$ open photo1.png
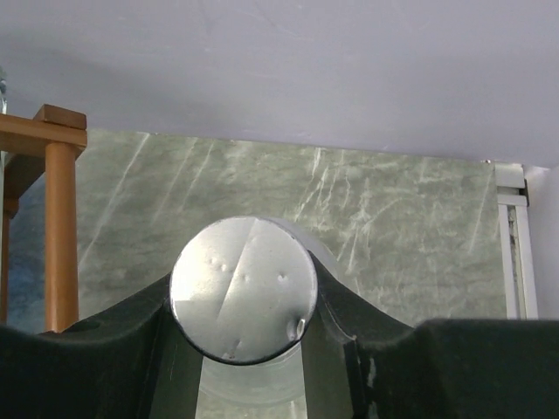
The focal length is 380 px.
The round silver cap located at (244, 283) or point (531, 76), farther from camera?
point (531, 76)
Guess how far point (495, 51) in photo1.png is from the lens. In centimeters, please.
about 23.2 centimetres
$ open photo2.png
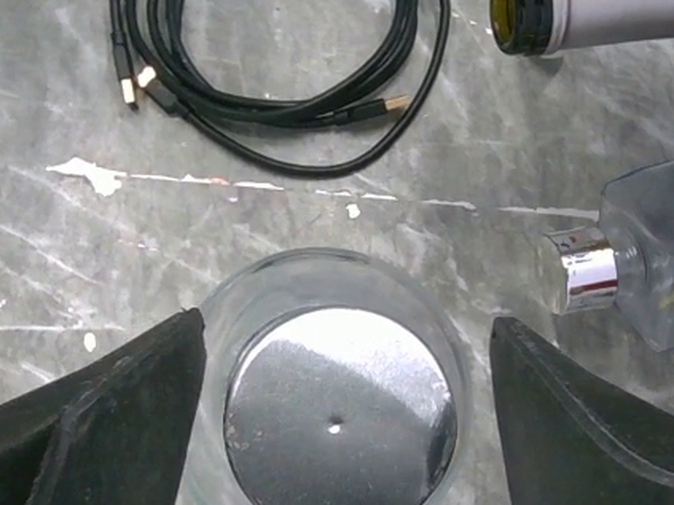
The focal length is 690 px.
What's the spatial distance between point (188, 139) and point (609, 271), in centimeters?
about 21.4 centimetres
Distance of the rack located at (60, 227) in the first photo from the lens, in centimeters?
about 16.6 centimetres
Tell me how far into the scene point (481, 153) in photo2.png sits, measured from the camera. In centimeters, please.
about 36.3 centimetres
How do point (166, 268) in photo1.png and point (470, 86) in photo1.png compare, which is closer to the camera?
point (470, 86) in photo1.png
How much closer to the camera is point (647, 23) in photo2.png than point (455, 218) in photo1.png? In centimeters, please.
13.0 centimetres
